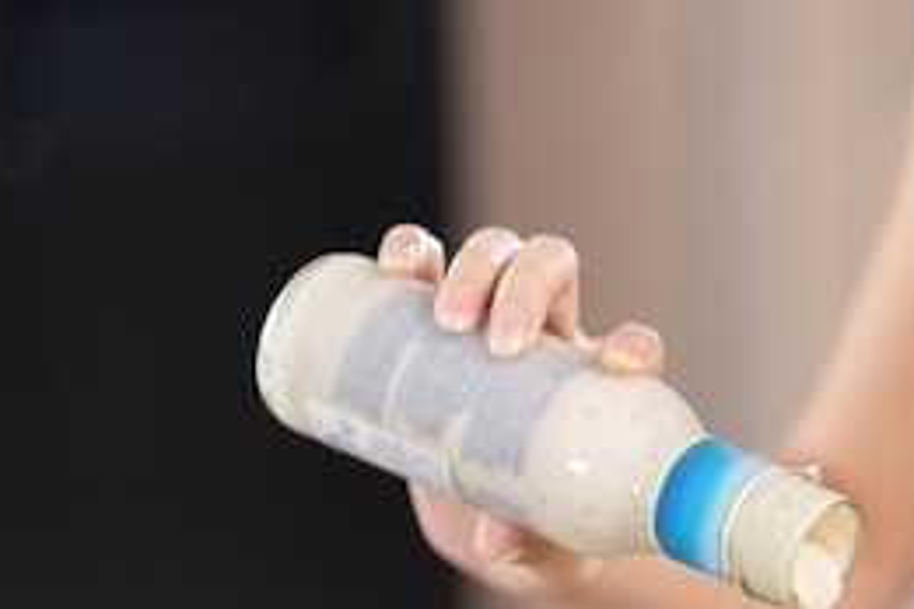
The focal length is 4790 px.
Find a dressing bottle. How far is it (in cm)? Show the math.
Location: (544, 435)
Edge pixels: (271, 323), (852, 561)
Span in pixels = √((852 - 271)² + (561 - 323)²) = 628 px
True span ≈ 19.4 cm
Distance = focal length × true span / span in pixels = 4790 × 19.4 / 628 = 148.0 cm
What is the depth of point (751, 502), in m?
1.421
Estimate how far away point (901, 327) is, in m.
1.862
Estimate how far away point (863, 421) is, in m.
1.869
